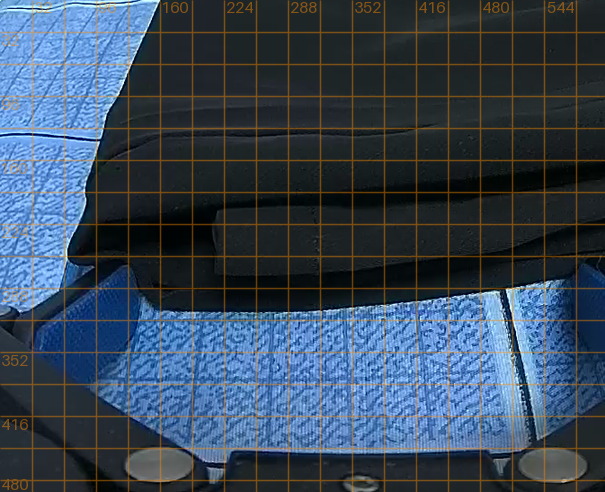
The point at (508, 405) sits 13.9 centimetres from the camera.
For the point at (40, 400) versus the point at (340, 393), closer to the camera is the point at (40, 400).
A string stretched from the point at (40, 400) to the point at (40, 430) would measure 0.4 centimetres.
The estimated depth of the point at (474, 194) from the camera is 14.8 centimetres.
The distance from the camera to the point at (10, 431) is 6.9 centimetres.
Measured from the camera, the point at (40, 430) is 7.5 centimetres away.
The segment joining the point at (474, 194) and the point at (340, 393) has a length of 5.3 centimetres.
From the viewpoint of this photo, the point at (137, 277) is 15.4 centimetres away.
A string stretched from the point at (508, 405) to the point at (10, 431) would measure 10.5 centimetres.
